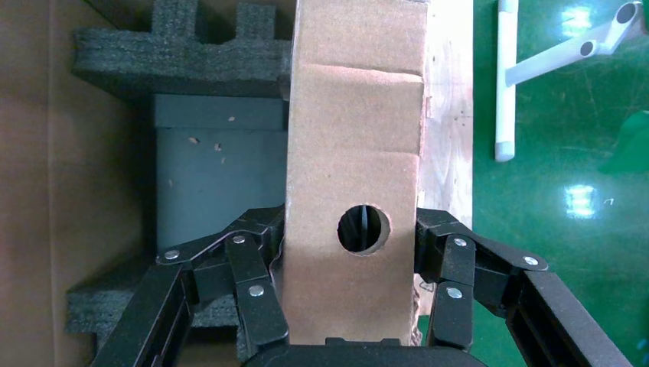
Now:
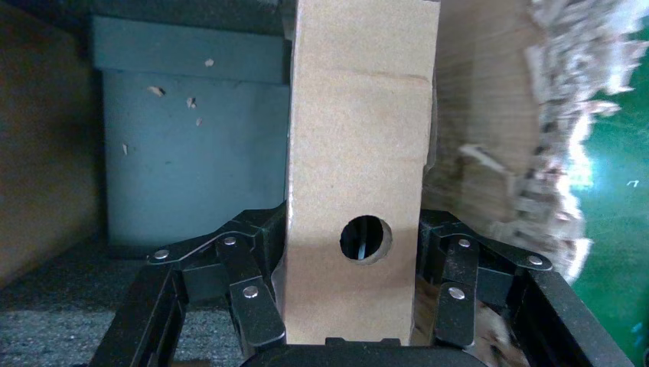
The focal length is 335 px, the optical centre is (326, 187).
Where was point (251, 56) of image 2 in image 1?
[260, 113]
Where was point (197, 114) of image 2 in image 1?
[222, 155]
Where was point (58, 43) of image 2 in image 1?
[129, 112]
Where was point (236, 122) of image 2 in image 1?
[250, 159]
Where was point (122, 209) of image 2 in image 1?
[166, 228]
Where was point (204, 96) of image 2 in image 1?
[227, 142]
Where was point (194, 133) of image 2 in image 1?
[220, 169]
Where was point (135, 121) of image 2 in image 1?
[178, 162]
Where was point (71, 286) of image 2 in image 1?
[135, 279]
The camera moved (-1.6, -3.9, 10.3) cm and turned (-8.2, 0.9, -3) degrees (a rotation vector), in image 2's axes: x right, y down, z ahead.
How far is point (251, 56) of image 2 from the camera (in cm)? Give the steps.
Match in image 1: (260, 113)
Lens distortion: small
With the camera's turn undone = (260, 113) rotated by (8.2, -0.9, 3) degrees = (257, 57)
Parallax in x = 257 - 251 = 6 px, too small to triangulate
Depth ≈ 28.6 cm
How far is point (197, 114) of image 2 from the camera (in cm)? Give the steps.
Match in image 1: (222, 155)
Lens distortion: small
With the camera's turn undone = (222, 155) rotated by (8.2, -0.9, 3) degrees = (217, 100)
Parallax in x = 217 - 197 = 20 px
Pixels from centre = 217 - 326 = -109 px
Depth = (focal length * move right - pixels from centre * move ahead) / parallax = (335 * (-1.6) - (-109) * 10.3) / 20 = (-536 - (-1122.7)) / 20 = 586.7 / 20 = 29.3 cm
